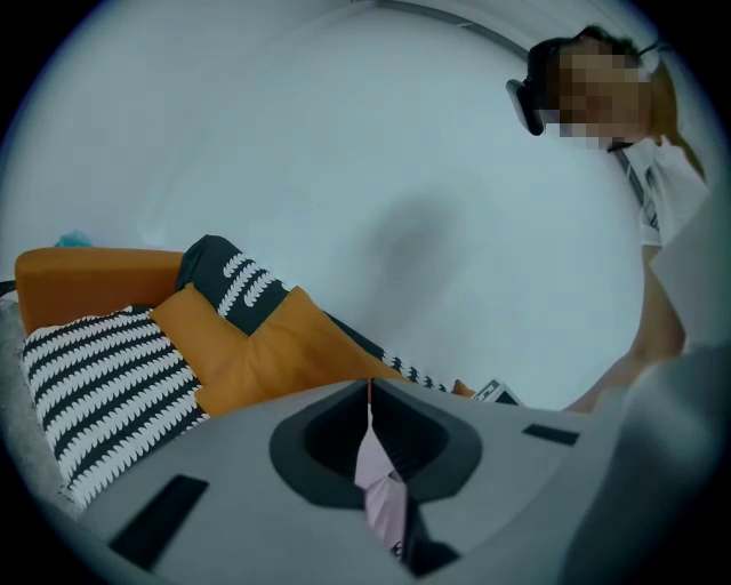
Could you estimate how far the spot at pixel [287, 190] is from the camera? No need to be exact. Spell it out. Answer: forty-nine centimetres
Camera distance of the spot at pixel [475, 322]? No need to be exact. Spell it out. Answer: fifty-three centimetres
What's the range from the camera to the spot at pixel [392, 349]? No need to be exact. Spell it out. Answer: fifty-four centimetres
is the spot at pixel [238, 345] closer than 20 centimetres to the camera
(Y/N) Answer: N
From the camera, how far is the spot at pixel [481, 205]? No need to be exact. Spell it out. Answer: forty-nine centimetres
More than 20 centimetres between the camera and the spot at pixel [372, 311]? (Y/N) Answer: Y
